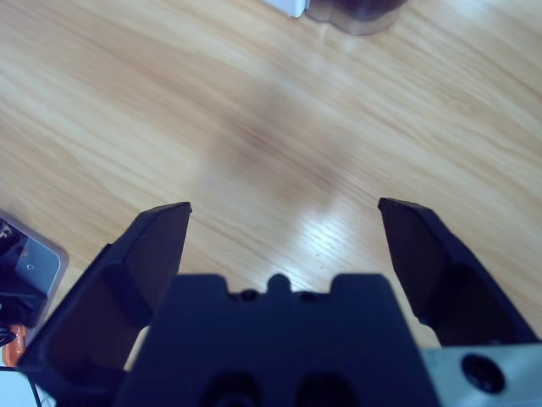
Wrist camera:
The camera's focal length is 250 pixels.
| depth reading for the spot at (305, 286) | 223 mm |
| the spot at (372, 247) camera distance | 217 mm |
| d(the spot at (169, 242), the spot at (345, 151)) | 161 mm |
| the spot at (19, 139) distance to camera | 217 mm |
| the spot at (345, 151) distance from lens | 208 mm |
